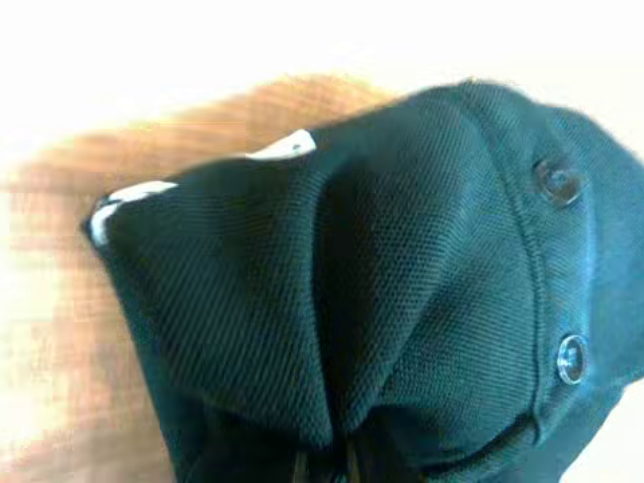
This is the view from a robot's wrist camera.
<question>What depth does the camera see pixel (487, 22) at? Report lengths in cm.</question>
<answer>Close to 15.3 cm.</answer>
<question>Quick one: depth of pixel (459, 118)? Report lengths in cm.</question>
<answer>Approximately 9.6 cm.</answer>
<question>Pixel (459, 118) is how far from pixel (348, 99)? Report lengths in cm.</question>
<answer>Estimated: 3.6 cm.</answer>
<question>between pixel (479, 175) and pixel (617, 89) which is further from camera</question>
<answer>Pixel (617, 89).</answer>
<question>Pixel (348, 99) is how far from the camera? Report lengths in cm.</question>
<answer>12.0 cm, roughly.</answer>
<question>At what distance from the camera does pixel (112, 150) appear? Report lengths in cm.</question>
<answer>I'd say 8.6 cm.</answer>
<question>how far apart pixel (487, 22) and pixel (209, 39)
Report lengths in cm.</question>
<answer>They're about 10.7 cm apart.</answer>
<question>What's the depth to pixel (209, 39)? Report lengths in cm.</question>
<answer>It's 9.4 cm away.</answer>
